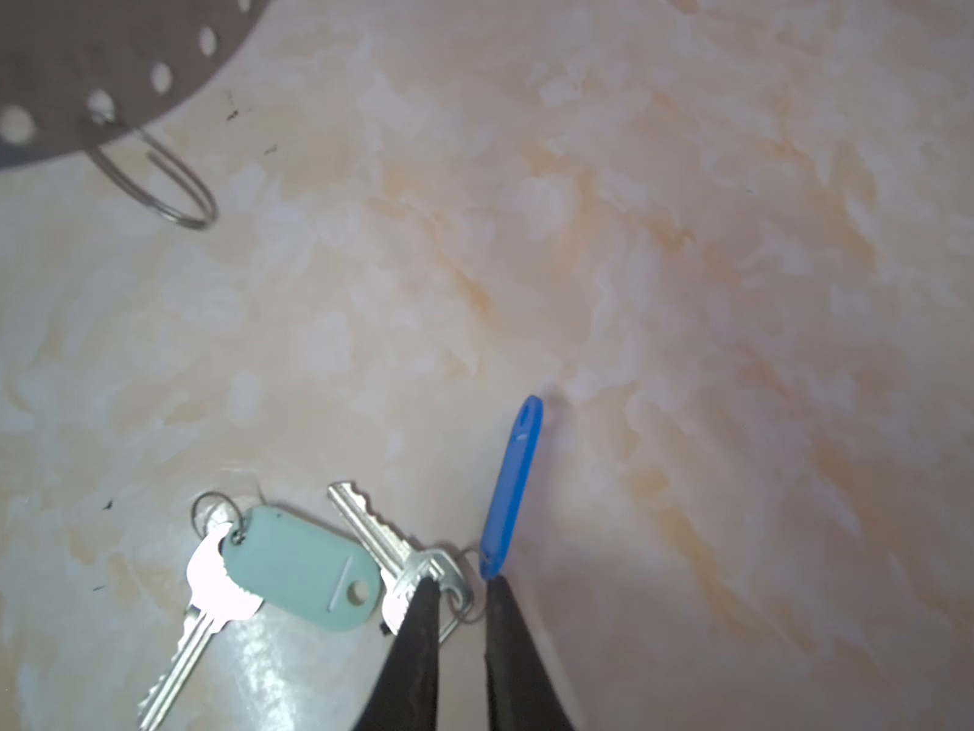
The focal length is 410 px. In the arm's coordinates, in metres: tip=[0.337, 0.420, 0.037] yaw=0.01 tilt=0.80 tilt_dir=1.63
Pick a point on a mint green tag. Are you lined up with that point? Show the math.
Mint green tag: pixel (315, 574)
Spot straight below the gripper: (465, 585)
Offset right in the image: about -0.045 m
Offset up in the image: about 0.001 m
Image right, in the arm's axes = (cos(yaw), sin(yaw)) = (cos(0.01), sin(0.01)) = (1.000, 0.010)
Image up, in the arm's axes = (-sin(yaw), cos(yaw)) = (-0.010, 1.000)
Move = offset right * image right + offset up * image up = -0.045 * (1.000, 0.010) + 0.001 * (-0.010, 1.000) = (-0.045, 0.001) m
Target = tip + move = (0.337, 0.420) + (-0.045, 0.001) = (0.292, 0.421) m
Length of the move = sqrt((-0.045)^2 + 0.001^2) = 0.045 m
Lined up (within 0.02 m)? 0.045 >= 0.02, so no
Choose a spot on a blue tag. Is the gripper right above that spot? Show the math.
Blue tag: pixel (526, 430)
Spot straight below the gripper: (465, 585)
Offset right in the image: about 0.018 m
Offset up in the image: about 0.040 m
Image right, in the arm's axes = (cos(yaw), sin(yaw)) = (cos(0.01), sin(0.01)) = (1.000, 0.010)
Image up, in the arm's axes = (-sin(yaw), cos(yaw)) = (-0.010, 1.000)
Move = offset right * image right + offset up * image up = 0.018 * (1.000, 0.010) + 0.040 * (-0.010, 1.000) = (0.018, 0.040) m
Target = tip + move = (0.337, 0.420) + (0.018, 0.040) = (0.355, 0.460) m
Length of the move = sqrt(0.018^2 + 0.040^2) = 0.044 m
Lined up (within 0.02 m)? 0.044 >= 0.02, so no
